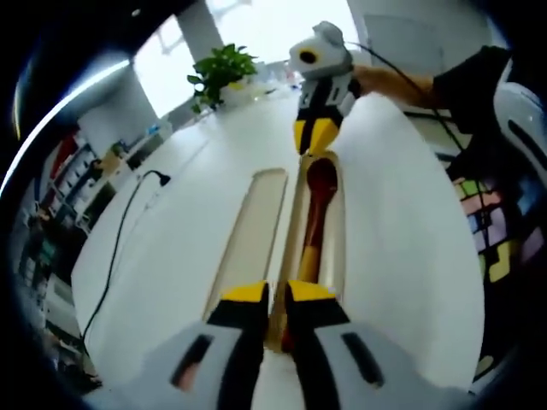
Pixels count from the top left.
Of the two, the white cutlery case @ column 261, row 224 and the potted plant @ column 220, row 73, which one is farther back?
The potted plant, by depth.

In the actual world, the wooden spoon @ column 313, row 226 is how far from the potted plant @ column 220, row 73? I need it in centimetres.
Roughly 90.9 cm.

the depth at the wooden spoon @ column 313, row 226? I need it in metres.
Close to 0.174 m.

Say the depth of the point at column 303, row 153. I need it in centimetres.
21.3 cm.

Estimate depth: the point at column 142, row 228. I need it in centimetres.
The point at column 142, row 228 sits about 30.1 cm away.

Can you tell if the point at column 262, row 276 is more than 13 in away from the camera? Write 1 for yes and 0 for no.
0

